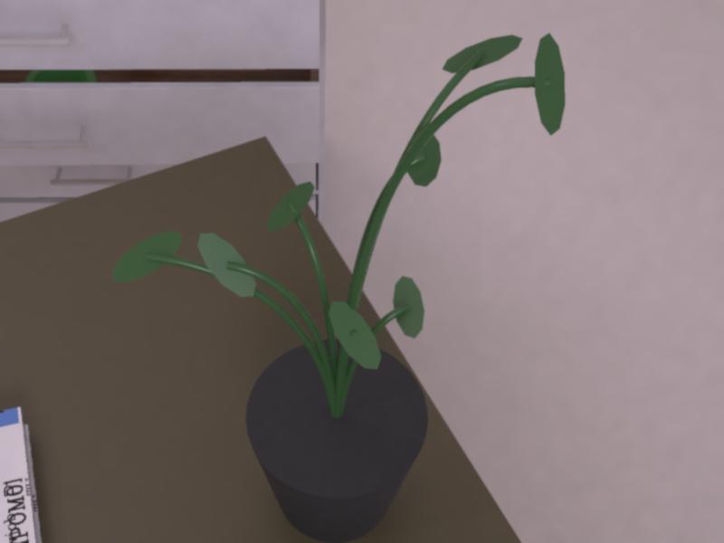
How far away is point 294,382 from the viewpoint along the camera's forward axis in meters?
0.601

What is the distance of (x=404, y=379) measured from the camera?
604 mm

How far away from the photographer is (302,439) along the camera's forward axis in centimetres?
57.8

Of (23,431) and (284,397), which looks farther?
(23,431)

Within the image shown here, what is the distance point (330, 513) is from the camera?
584 mm

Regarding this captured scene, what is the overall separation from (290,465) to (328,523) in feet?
0.178

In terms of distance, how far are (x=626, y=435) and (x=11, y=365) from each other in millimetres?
1266

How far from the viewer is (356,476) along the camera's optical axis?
1.856 ft

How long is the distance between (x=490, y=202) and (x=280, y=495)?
1.527m

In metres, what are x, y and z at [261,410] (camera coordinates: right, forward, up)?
(-0.056, 0.589, -0.077)

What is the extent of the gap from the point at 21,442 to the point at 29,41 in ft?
2.465

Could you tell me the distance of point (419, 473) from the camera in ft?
2.194

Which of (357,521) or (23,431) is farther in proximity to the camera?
(23,431)

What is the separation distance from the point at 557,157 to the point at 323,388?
1.637 metres

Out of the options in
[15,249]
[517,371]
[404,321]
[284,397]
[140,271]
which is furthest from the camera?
[517,371]

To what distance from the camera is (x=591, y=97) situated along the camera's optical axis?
7.446 ft

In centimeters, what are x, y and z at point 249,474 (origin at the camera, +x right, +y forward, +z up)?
(-7.1, 66.4, -12.7)

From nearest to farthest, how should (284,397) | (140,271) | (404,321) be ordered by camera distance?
1. (140,271)
2. (404,321)
3. (284,397)

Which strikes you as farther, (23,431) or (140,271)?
(23,431)

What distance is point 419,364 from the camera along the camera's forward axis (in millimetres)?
1832

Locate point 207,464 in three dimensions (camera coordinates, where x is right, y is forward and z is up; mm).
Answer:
(-97, 667, -122)

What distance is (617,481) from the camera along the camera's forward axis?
5.602 ft

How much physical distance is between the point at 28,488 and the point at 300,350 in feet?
0.599
